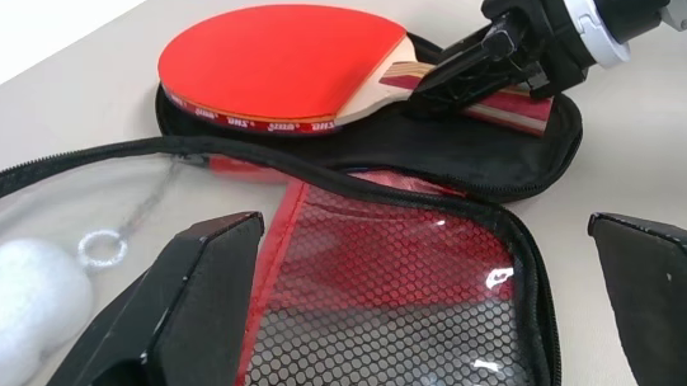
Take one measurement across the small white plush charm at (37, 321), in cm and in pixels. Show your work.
Real size ≈ 5.4 cm
Edges: (37, 240), (37, 370)
Size in pixels = 370 − 240 = 130 px
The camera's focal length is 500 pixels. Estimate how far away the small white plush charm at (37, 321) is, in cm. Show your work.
Distance = focal length × real size ÷ size in pixels = 500 × 5.4 ÷ 130 = 20.8 cm
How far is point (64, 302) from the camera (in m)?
0.209
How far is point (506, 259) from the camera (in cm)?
22.3
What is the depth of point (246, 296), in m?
0.093
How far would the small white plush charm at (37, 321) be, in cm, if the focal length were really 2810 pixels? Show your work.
Distance = focal length × real size ÷ size in pixels = 2810 × 5.4 ÷ 130 = 116.7 cm
